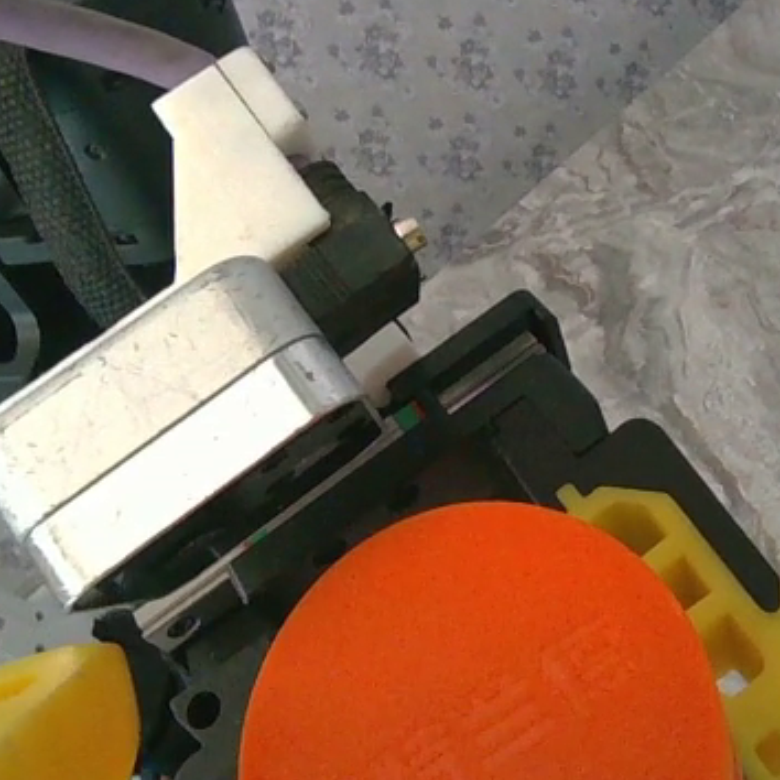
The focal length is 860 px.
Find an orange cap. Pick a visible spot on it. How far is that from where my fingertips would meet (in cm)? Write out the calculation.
Where the fingertips would meet: at (473, 679), depth ≈ 9.3 cm
Orange cap: at (488, 699), depth ≈ 8.4 cm
Forward = object depth - fingertip depth = 8.4 - 9.3 = -0.9 cm
Right of the fingertips ≈ 0.1 cm
Down from the fingertips ≈ -0.2 cm
Straight-line distance = √(forward² + right² + down²) = √((-0.9)² + 0.1² + (-0.2)²) = 0.9 cm
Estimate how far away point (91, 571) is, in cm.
9.2
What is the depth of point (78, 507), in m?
0.09
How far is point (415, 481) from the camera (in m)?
0.16
